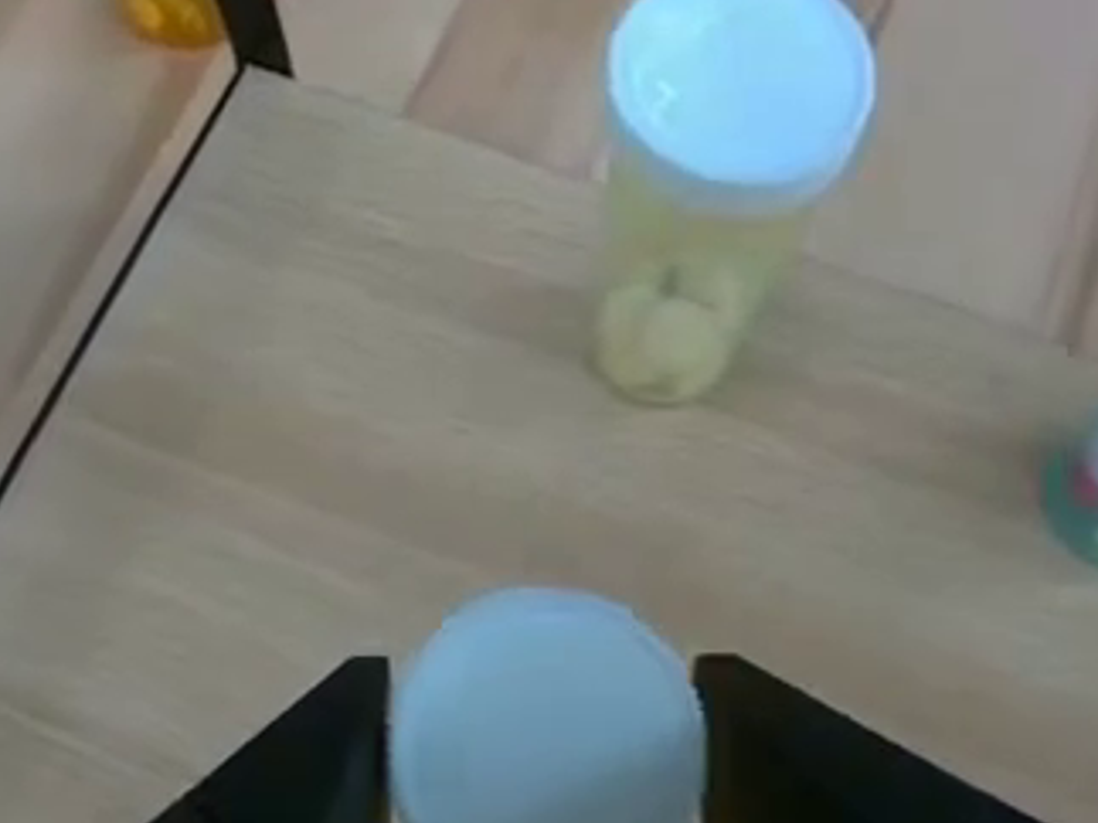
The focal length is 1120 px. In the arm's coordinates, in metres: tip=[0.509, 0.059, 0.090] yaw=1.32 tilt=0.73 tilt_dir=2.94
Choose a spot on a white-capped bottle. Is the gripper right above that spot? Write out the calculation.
White-capped bottle: at (545, 749)
Going straight down, the gripper lands at: (567, 714)
Gap right in the picture ≈ -0.002 m
Gap up in the picture ≈ -0.007 m
Picture right, in the arm's axes = (cos(yaw), sin(yaw)) = (cos(1.32), sin(1.32)) = (0.248, 0.969)
Picture up, in the arm's axes = (-sin(yaw), cos(yaw)) = (-0.969, 0.248)
Move = gap right * picture right + gap up * picture up = -0.002 * (0.248, 0.969) + (-0.007) * (-0.969, 0.248) = (0.006, -0.004) m
New position = tip + move = (0.509, 0.059) + (0.006, -0.004) = (0.515, 0.055) m
Length of the move = sqrt(0.006^2 + (-0.004)^2) = 0.007 m
Lined up (within 0.02 m)? 0.007 < 0.02, so yes
